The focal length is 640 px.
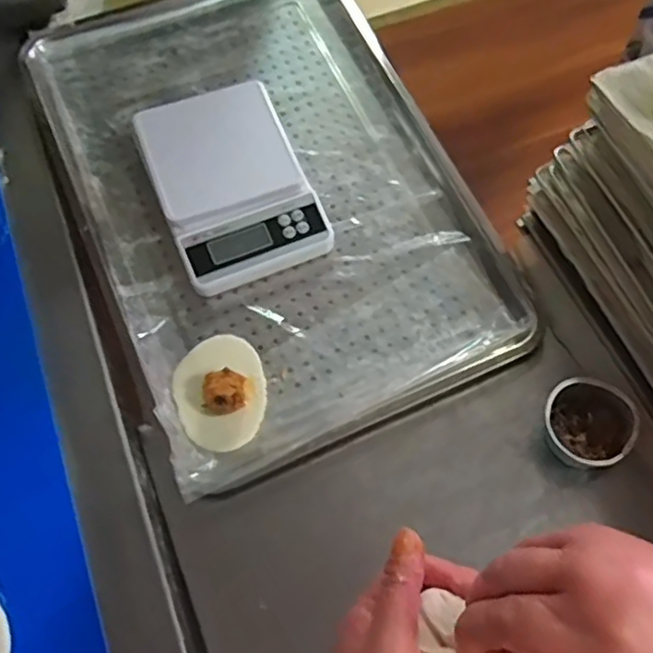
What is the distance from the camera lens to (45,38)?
813 millimetres

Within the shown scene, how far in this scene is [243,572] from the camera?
55.2 cm

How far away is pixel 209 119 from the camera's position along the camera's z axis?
719 millimetres

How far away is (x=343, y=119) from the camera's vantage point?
0.77 metres

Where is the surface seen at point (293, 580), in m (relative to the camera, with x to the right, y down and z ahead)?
(-0.028, 0.218, 0.543)

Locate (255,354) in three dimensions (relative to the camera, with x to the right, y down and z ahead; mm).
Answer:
(-70, 29, 646)

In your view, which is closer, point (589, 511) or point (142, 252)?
point (589, 511)

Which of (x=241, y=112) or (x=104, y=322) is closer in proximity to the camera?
(x=104, y=322)

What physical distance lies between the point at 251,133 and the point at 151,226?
0.15 m

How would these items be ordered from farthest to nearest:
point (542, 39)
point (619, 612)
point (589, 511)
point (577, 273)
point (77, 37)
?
point (542, 39)
point (77, 37)
point (577, 273)
point (589, 511)
point (619, 612)

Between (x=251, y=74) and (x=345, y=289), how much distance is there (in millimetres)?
311

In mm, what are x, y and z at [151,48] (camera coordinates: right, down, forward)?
(-214, -342, 826)

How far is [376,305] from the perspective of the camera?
66.8 centimetres

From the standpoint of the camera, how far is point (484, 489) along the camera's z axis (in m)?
0.57

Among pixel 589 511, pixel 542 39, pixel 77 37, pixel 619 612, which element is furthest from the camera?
pixel 542 39

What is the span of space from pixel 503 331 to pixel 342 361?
0.16m

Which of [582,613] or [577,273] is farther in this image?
[577,273]

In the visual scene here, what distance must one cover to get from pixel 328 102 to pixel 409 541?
601 millimetres

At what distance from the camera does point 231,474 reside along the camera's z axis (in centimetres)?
57.9

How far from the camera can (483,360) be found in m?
0.62

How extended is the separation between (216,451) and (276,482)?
0.06 meters

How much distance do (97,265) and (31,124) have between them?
213 mm

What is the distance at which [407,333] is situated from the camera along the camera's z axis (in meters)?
0.65
